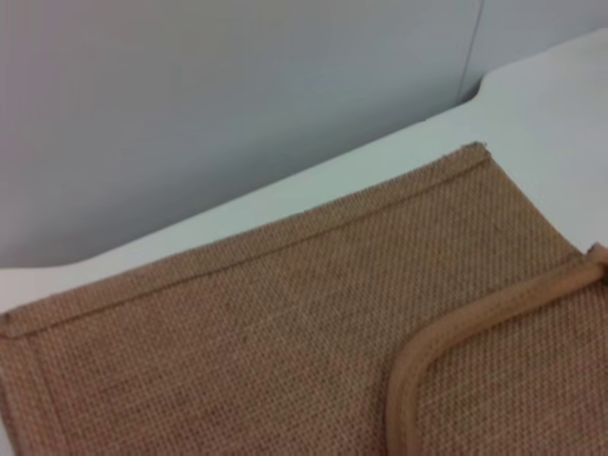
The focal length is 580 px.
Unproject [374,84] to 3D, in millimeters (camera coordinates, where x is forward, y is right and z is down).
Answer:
(391, 52, -99)

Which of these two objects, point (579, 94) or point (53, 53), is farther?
point (579, 94)

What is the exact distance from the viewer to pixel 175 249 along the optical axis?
305 millimetres

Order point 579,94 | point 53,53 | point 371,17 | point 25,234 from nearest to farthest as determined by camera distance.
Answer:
point 53,53 → point 25,234 → point 371,17 → point 579,94

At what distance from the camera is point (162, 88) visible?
0.29m

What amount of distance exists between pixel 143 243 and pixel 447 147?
0.21m

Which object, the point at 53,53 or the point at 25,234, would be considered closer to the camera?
the point at 53,53

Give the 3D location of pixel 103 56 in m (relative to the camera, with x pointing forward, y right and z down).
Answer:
(0.262, -0.087, -0.078)

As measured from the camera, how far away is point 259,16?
0.989 ft

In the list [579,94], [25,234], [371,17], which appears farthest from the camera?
[579,94]

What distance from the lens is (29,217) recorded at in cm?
29.0

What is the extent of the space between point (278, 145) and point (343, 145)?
0.197ft

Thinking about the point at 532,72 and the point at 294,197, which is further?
the point at 532,72

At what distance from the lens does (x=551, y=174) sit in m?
0.37

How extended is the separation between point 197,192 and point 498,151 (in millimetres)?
199

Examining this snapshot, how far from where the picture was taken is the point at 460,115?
417 millimetres

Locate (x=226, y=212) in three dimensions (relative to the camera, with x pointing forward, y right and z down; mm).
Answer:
(329, -40, -10)

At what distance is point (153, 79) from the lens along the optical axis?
11.23 inches

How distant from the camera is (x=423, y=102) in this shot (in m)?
0.44

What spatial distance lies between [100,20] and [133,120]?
5.3 cm

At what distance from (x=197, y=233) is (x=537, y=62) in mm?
336

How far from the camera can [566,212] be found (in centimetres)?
34.2

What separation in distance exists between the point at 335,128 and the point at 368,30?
0.219 feet
